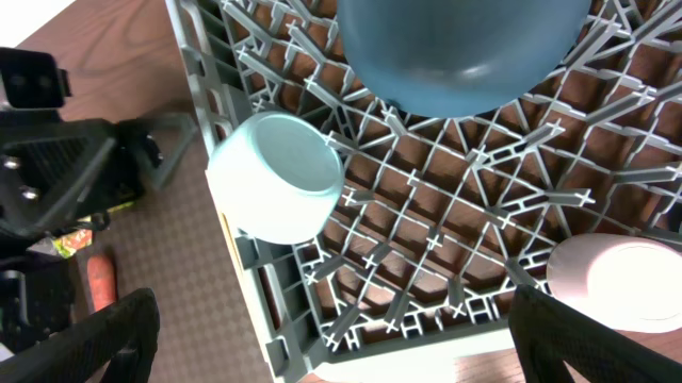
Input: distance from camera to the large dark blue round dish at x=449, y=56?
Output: 25.1 centimeters.
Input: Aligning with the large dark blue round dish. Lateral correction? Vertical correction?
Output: Adjust 8.0 centimeters to the right and 5.5 centimeters up.
